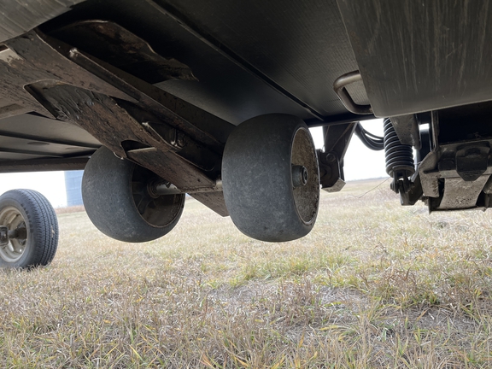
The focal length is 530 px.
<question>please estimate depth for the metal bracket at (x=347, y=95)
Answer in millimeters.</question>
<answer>1319 millimeters</answer>
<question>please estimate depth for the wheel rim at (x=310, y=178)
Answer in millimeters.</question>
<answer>1742 millimeters</answer>
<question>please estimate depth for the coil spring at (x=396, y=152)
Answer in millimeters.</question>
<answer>2058 millimeters</answer>
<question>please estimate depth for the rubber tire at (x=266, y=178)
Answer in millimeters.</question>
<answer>1468 millimeters</answer>
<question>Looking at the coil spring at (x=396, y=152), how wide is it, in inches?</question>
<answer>4.2 inches</answer>
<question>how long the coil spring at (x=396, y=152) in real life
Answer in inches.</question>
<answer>9.5 inches</answer>
